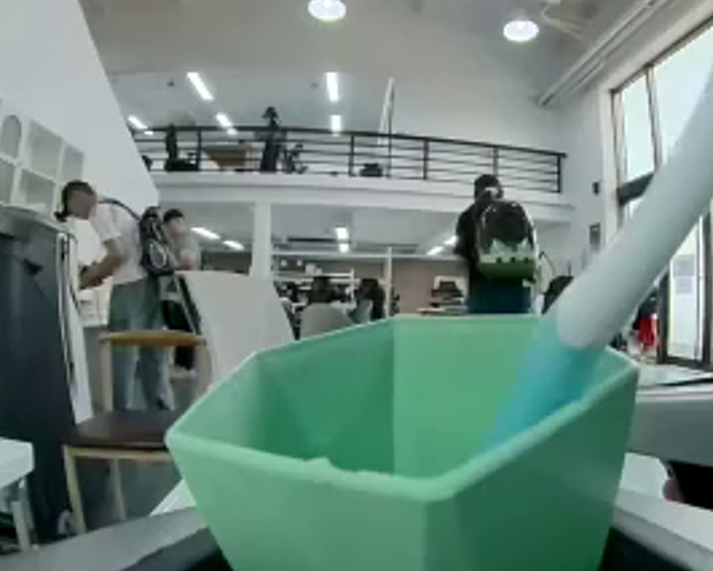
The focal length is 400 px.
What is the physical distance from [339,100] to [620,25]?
428.5 centimetres

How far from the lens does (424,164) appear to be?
6102 millimetres

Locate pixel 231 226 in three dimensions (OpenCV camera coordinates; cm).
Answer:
(-205.6, -96.7, 660.1)

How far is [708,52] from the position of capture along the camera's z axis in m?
3.42

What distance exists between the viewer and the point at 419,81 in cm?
601.2

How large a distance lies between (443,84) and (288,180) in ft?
9.55

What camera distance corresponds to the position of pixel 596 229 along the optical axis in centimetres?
534.9

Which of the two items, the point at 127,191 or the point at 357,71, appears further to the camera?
the point at 357,71

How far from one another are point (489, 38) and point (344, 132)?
9.533ft

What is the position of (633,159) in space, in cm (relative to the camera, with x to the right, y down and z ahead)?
(402.4, -191.1, 497.2)

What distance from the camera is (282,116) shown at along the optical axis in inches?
251.59

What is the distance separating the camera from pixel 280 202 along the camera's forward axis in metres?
6.15

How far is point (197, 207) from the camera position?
6372mm

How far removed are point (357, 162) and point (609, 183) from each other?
3.90 metres

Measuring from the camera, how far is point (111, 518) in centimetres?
122.6

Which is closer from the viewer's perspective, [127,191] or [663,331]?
[127,191]

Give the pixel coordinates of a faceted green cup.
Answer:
(411, 521)

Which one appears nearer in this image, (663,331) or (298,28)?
(663,331)
